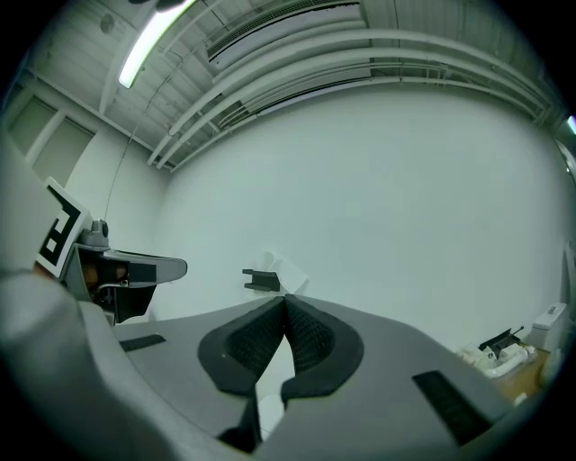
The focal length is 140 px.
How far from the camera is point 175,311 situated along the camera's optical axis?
0.960 meters

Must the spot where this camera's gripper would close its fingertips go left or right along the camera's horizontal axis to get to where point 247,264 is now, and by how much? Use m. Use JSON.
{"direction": "left", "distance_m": 0.214}

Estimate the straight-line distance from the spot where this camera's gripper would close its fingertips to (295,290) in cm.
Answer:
52.9

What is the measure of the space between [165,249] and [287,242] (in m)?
1.576

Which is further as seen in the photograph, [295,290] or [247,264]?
[247,264]

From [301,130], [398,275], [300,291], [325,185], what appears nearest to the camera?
[398,275]

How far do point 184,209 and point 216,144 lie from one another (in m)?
0.896

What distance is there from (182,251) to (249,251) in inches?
33.38

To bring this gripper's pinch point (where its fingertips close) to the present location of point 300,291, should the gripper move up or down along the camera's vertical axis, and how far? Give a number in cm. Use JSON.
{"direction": "down", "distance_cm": 23.8}

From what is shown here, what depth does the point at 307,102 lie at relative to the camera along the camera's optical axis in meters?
1.012

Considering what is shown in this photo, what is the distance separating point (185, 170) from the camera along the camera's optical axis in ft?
5.473

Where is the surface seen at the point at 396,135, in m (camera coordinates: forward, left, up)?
(0.594, -0.664, 0.561)

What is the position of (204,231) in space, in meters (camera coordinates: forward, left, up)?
(1.023, 0.665, -0.028)

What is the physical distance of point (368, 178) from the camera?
2.006 ft

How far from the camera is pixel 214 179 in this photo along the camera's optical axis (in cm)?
118.8

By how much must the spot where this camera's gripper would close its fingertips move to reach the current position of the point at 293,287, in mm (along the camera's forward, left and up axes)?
(485, -42, -216)

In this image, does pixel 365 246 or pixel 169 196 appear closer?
pixel 365 246

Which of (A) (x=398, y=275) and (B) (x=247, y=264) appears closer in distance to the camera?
(A) (x=398, y=275)

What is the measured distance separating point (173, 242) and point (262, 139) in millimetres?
1400

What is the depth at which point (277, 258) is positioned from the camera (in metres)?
0.678

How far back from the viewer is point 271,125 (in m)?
1.089

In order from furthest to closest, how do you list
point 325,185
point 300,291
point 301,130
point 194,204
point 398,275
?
point 194,204, point 301,130, point 325,185, point 300,291, point 398,275

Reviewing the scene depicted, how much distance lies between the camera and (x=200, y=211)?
1.141 metres

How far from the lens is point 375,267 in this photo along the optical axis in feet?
1.631

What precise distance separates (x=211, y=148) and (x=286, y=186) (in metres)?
1.443

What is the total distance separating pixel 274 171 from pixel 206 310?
1.081m

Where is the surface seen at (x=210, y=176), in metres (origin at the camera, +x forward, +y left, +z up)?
(1.250, 0.779, 0.528)
